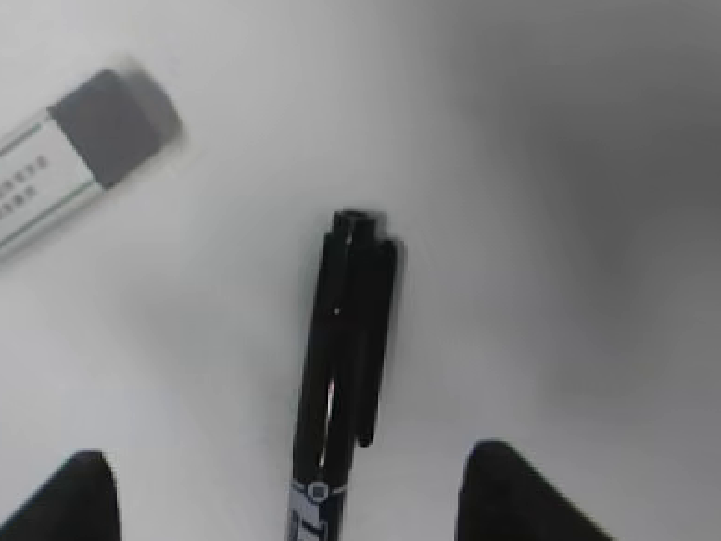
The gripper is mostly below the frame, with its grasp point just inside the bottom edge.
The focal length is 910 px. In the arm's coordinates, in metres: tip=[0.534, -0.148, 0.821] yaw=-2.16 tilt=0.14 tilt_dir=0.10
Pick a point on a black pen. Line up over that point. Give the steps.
Black pen: pixel (354, 293)
Going straight down, the gripper lands at: (309, 397)
Offset right in the picture ≈ 0.007 m
Offset up in the picture ≈ 0.019 m
Picture right, in the arm's axes = (cos(yaw), sin(yaw)) = (cos(-2.16), sin(-2.16)) = (-0.556, -0.831)
Picture up, in the arm's axes = (-sin(yaw), cos(yaw)) = (0.831, -0.556)
Move = offset right × picture right + offset up × picture up = 0.007 × (-0.556, -0.831) + 0.019 × (0.831, -0.556) = (0.012, -0.016) m
Goal = tip + move = (0.534, -0.148) + (0.012, -0.016) = (0.546, -0.164) m
Length of the move = √(0.012² + (-0.016)²) = 0.02000 m
Already lined up (within 0.02 m)? 0.02000 ≥ 0.02, so no
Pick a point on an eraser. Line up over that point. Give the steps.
Eraser: pixel (69, 154)
Going straight down, the gripper lands at: (309, 397)
Offset right in the picture ≈ -0.040 m
Offset up in the picture ≈ 0.042 m
Picture right, in the arm's axes = (cos(yaw), sin(yaw)) = (cos(-2.16), sin(-2.16)) = (-0.556, -0.831)
Picture up, in the arm's axes = (-sin(yaw), cos(yaw)) = (0.831, -0.556)
Move = offset right × picture right + offset up × picture up = -0.040 × (-0.556, -0.831) + 0.042 × (0.831, -0.556) = (0.057, 0.010) m
Goal = tip + move = (0.534, -0.148) + (0.057, 0.010) = (0.591, -0.138) m
Length of the move = √(0.057² + 0.010²) = 0.058 m
Already lined up (within 0.02 m)? 0.058 ≥ 0.02, so no
